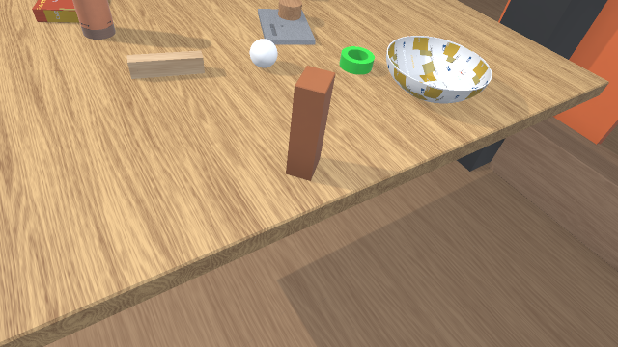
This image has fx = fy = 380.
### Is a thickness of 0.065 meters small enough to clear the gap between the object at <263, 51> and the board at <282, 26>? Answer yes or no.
No.

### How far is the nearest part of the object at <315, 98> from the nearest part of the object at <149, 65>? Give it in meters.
0.197 meters.

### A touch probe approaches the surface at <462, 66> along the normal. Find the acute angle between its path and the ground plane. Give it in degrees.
39°.

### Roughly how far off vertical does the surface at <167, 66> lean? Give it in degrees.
0°.

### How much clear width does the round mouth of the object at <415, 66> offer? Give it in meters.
0.144 meters.

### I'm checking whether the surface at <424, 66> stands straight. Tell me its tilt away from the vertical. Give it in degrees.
55°.

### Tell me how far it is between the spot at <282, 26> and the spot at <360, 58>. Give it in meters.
0.150 meters.

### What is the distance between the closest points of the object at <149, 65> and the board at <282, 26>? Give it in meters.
0.117 meters.

